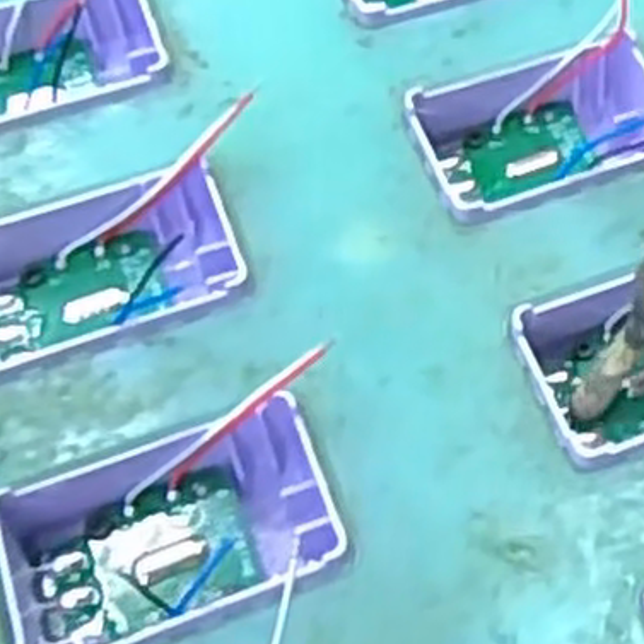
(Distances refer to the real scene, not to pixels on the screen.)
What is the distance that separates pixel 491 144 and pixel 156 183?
4.2 cm

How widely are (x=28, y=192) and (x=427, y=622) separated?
66 millimetres

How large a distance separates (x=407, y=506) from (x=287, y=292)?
28 mm

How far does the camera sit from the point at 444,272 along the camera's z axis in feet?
0.449

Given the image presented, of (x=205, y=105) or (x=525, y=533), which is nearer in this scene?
(x=525, y=533)

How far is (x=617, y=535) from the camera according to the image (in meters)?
0.121

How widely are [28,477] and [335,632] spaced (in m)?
0.034

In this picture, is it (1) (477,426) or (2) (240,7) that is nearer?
(1) (477,426)

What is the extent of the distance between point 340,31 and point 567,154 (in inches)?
1.28

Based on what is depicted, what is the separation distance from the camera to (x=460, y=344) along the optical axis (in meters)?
0.132

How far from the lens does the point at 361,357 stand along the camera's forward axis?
0.132 meters

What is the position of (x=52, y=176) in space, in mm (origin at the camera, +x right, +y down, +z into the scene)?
(-30, -17, 145)

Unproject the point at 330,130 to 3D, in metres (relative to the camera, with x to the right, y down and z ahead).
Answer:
(0.001, -0.023, 0.147)

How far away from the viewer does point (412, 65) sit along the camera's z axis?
0.151 m

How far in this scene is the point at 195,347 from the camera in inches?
5.27

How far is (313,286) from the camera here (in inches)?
5.40

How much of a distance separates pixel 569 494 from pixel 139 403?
4.5cm

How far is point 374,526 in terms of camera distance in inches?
4.85

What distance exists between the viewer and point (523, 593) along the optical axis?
0.119 m

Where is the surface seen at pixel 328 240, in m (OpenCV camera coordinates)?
(0.001, -0.009, 0.140)

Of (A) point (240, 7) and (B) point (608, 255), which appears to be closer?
(B) point (608, 255)
